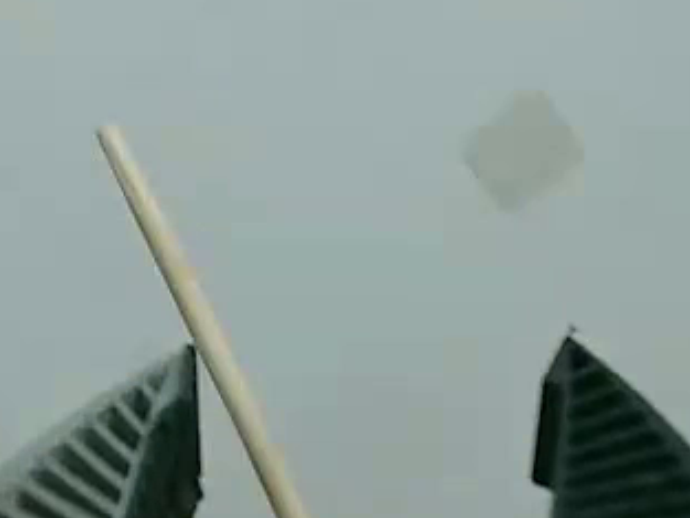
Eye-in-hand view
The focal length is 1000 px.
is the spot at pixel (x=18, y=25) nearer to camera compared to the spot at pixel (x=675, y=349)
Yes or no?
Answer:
yes
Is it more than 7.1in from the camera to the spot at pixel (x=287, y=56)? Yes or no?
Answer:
yes
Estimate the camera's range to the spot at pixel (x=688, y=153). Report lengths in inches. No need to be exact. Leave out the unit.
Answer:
18
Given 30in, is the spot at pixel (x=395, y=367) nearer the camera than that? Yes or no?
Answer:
yes
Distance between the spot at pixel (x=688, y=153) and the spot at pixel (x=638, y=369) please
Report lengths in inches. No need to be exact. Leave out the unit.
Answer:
4
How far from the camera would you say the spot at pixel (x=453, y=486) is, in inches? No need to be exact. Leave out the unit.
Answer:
19
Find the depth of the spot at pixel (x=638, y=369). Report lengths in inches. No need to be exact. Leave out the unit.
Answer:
19
